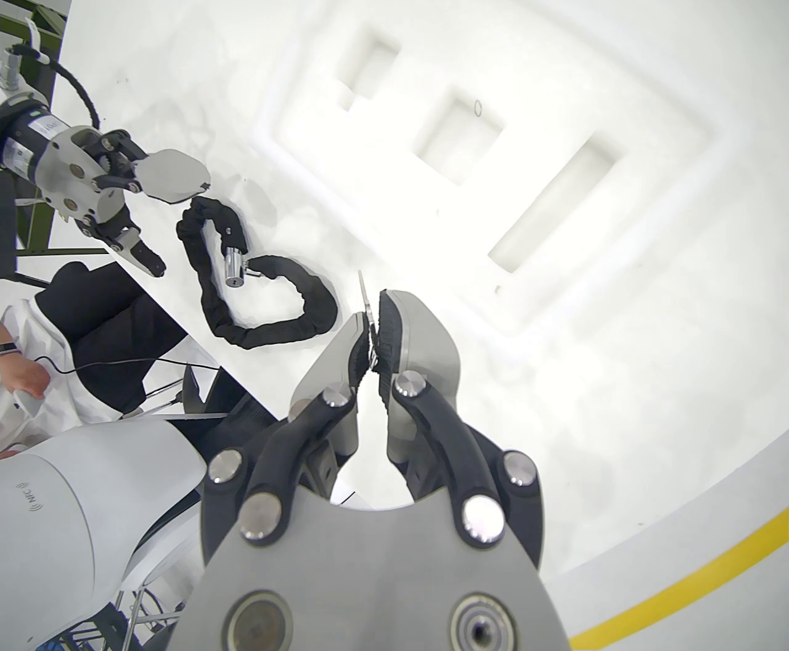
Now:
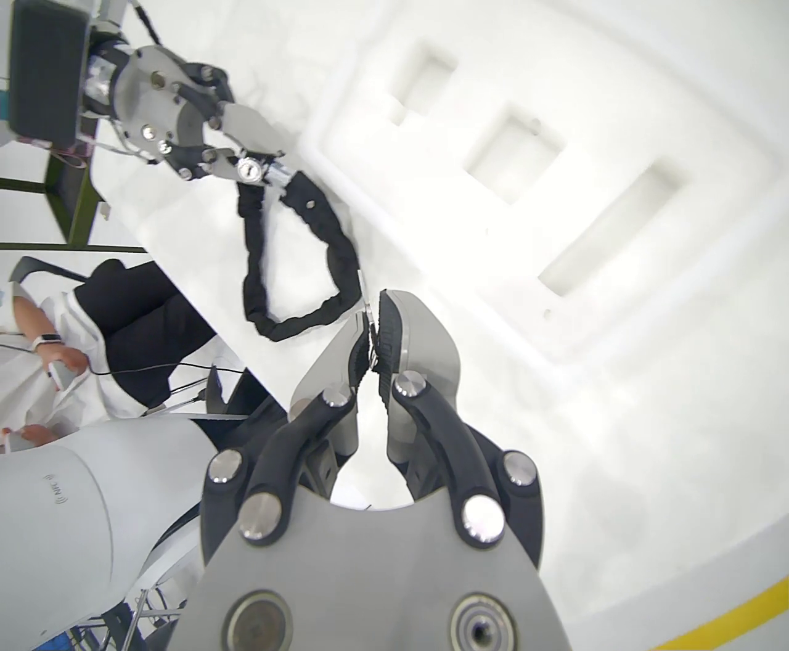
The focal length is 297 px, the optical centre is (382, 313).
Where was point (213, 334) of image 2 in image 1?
[185, 334]
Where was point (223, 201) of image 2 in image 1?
hidden
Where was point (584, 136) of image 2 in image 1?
[524, 116]
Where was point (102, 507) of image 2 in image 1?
[79, 512]
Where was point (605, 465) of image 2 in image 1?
[563, 430]
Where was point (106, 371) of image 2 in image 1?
[75, 378]
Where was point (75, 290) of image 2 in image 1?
[36, 296]
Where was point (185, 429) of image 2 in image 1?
[162, 430]
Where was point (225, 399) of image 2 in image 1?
[203, 398]
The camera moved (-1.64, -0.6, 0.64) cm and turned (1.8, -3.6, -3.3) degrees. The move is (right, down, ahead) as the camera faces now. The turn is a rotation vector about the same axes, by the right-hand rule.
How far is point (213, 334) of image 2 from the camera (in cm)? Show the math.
Match in image 1: (185, 334)
Lens distortion: small
Without the rotation = (185, 334) rotated by (-1.8, 3.6, 3.3) degrees = (209, 332)
Shift in x = 209 - 213 = -4 px, too small to triangulate
Estimated depth ~ 79.0 cm
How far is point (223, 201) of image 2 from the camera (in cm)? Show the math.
Match in image 1: hidden, so can't triangulate
Estimated depth ~ 38.6 cm
